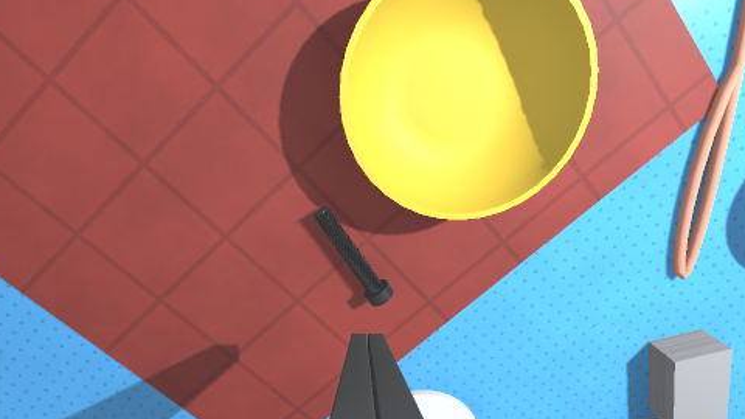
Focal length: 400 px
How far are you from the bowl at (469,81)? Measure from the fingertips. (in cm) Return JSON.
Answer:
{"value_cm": 13.4}
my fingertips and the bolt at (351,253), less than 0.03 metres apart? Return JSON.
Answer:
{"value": false}
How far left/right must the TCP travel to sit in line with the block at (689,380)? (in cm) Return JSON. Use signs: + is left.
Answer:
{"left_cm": -20.0}
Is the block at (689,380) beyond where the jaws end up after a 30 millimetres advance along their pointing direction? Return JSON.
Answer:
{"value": true}
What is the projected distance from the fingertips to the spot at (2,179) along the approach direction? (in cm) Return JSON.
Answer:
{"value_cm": 6.8}
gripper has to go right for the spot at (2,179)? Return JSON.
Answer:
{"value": false}
